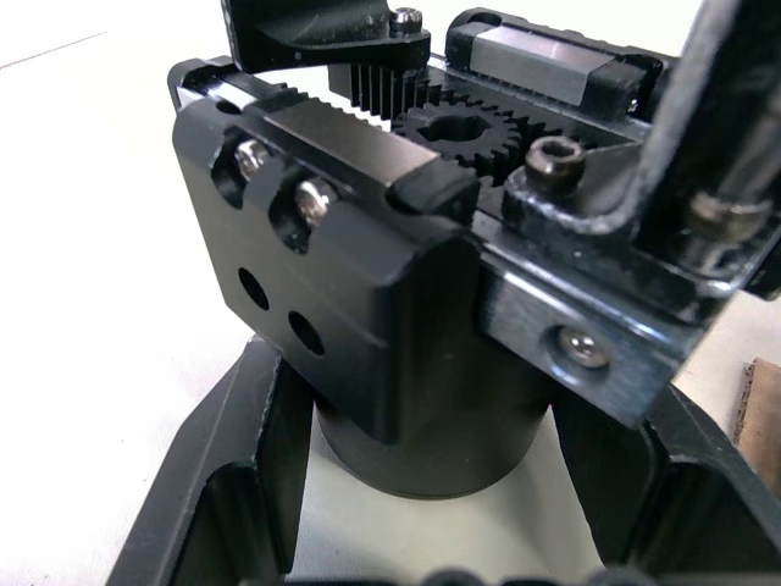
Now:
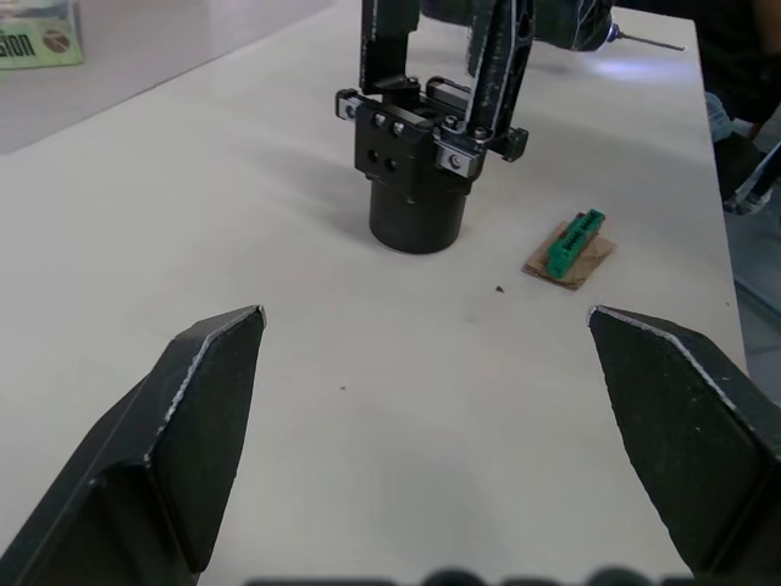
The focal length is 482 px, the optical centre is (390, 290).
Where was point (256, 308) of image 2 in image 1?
on the gripper
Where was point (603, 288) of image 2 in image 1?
out of view
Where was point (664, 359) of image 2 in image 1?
on the gripper
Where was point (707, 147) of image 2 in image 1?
out of view
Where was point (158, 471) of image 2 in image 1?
on the gripper
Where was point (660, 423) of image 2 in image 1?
on the gripper
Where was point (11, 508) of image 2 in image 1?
out of view
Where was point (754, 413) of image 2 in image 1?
on the gripper
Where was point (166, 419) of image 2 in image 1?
on the gripper
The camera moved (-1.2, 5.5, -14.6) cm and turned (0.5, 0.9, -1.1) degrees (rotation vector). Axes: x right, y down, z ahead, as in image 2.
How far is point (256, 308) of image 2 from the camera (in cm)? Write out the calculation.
Same point in image 1: it moves with the camera, so can't triangulate
Estimated depth ≈ 10.0 cm
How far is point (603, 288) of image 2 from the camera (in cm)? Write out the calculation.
Same point in image 1: out of view, so can't triangulate
Estimated depth ≈ 23.7 cm
